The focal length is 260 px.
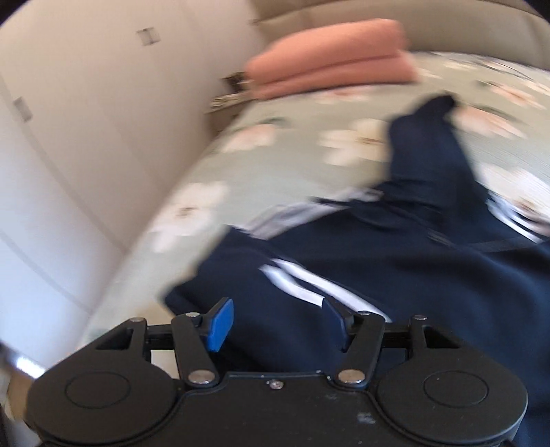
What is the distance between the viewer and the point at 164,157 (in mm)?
1272

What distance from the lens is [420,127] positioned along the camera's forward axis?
1.190ft

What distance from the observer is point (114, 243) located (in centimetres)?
107.9

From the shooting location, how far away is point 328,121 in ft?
1.901

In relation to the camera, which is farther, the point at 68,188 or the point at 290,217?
the point at 68,188

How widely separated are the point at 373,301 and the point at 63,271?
1.207 meters

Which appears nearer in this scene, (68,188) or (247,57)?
(68,188)

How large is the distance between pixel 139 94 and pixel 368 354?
4.874ft

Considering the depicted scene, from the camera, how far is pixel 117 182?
3.446ft

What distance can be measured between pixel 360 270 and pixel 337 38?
31.14 inches

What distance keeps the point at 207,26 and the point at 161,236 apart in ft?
5.446

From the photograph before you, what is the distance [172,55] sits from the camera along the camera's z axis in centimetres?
116.2

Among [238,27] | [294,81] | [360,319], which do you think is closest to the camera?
[360,319]

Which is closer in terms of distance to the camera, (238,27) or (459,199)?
(459,199)

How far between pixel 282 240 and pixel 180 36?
1.689 m

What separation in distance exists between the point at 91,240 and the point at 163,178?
533mm

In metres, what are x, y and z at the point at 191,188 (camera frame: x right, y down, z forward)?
(-0.206, -0.125, 0.577)

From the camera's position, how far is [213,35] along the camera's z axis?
1.285 meters

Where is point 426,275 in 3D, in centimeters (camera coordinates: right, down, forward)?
(15.9, 3.7, 23.8)

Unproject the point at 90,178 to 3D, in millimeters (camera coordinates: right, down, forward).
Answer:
(-857, -286, 913)

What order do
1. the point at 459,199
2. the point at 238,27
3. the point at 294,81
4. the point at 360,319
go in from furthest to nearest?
the point at 238,27
the point at 294,81
the point at 459,199
the point at 360,319

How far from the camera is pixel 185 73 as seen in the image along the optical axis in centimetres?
127.4

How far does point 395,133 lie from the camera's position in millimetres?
389
